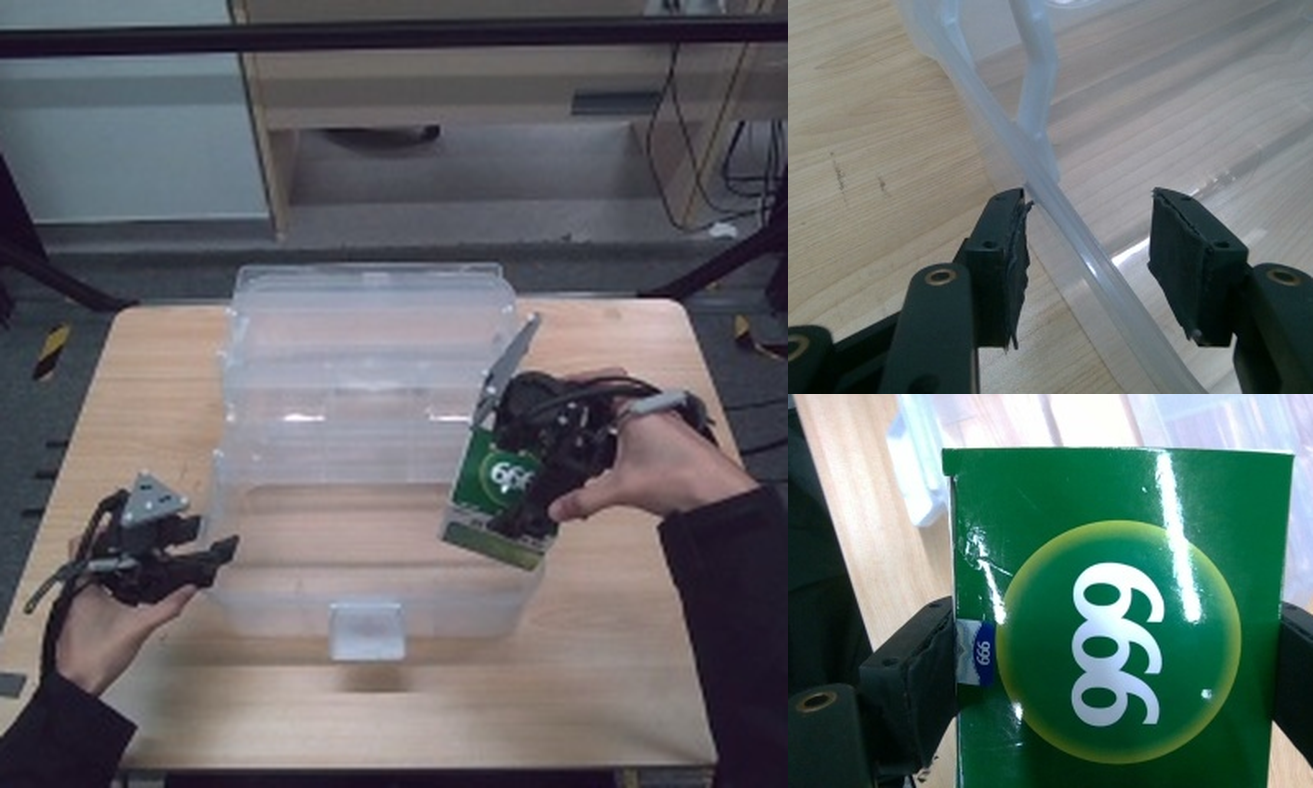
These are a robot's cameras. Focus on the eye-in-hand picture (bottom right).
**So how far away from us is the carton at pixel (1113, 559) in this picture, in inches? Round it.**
Its depth is about 3 inches.

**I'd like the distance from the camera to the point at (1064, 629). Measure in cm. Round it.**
Looks like 8 centimeters.

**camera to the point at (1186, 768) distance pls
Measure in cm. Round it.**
Estimated at 8 centimeters.

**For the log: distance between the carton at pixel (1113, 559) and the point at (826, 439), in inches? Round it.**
Roughly 13 inches in a straight line.

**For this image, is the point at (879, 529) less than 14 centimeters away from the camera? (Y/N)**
N.

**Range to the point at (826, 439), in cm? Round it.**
The camera is 30 centimeters from the point at (826, 439).

